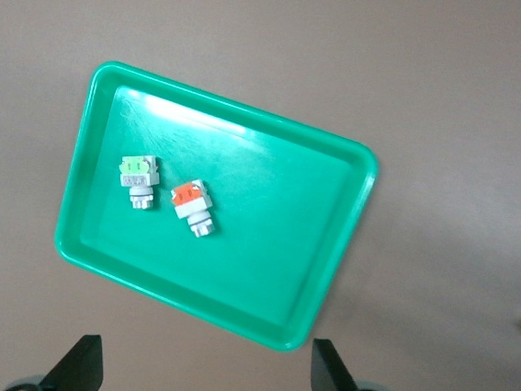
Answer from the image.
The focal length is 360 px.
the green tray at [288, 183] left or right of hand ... Right
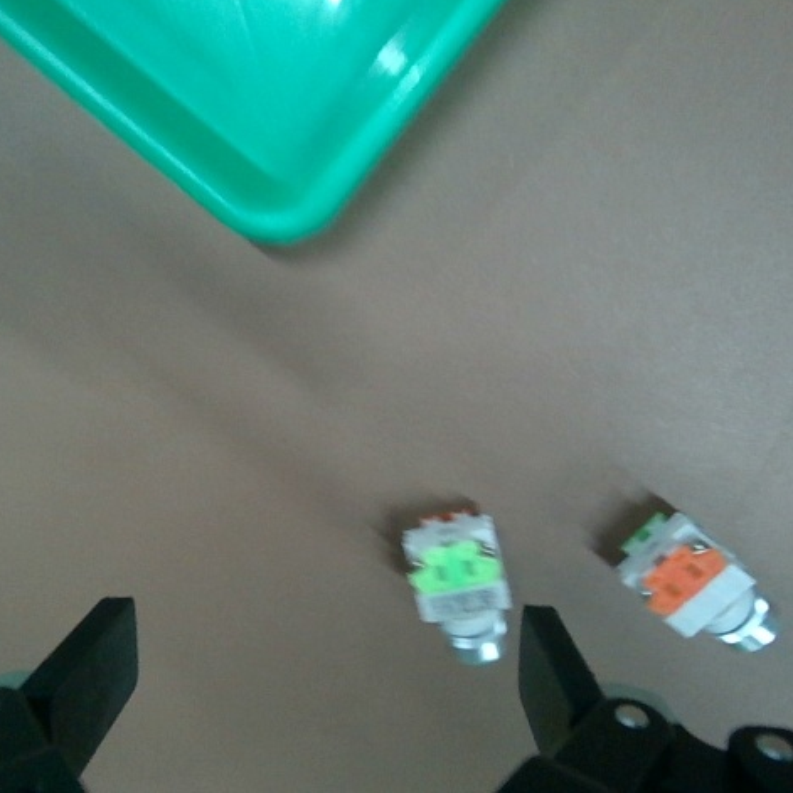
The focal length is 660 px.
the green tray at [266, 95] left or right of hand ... Left
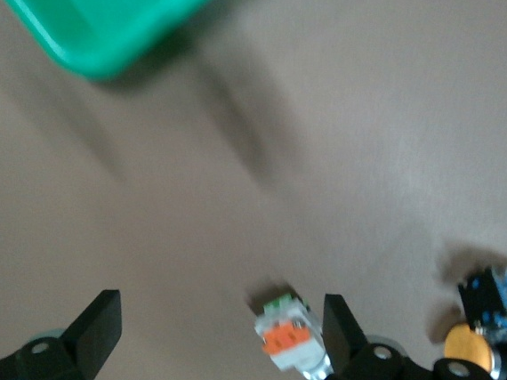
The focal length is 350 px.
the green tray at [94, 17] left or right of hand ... Left
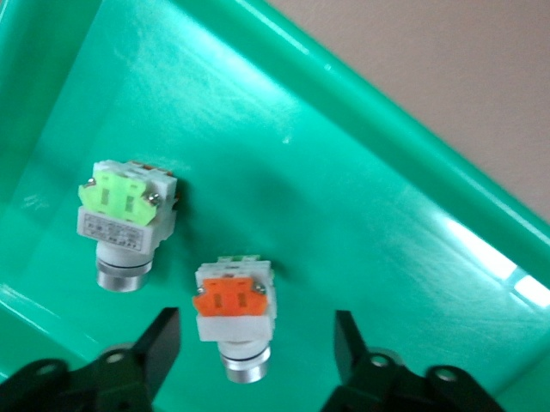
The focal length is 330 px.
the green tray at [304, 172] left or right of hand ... Right
